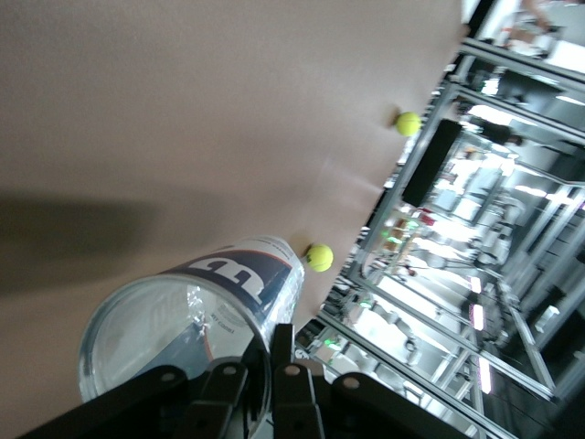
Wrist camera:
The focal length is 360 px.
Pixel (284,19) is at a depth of 0.357 m.
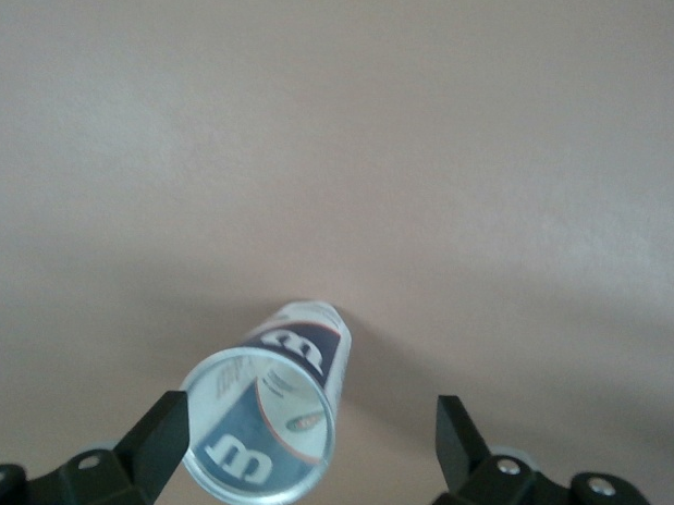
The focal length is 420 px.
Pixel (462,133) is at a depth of 0.383 m.
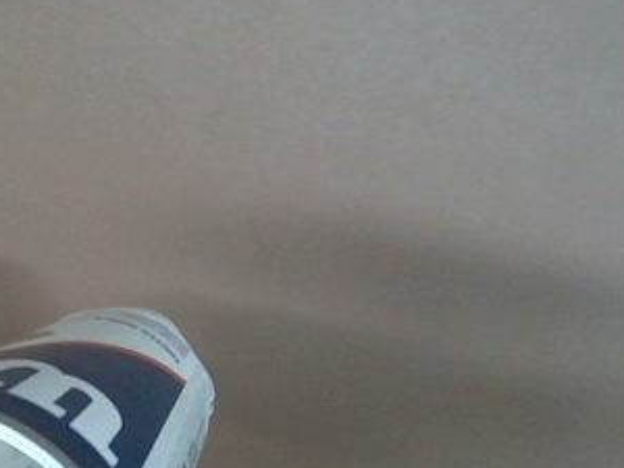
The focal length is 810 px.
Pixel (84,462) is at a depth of 0.135 m.
